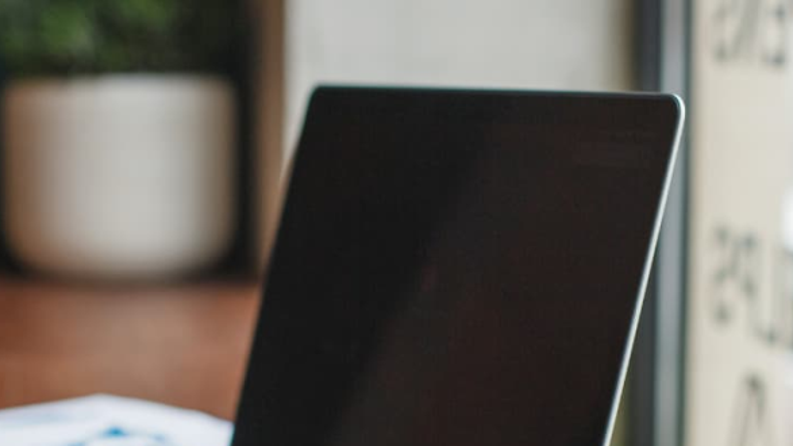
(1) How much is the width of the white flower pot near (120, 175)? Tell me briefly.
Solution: 0.20 m or so.
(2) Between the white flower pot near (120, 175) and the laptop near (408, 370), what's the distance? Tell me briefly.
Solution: About 1.22 m apart.
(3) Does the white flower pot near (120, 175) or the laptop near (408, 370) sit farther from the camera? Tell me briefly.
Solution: Farther: the white flower pot
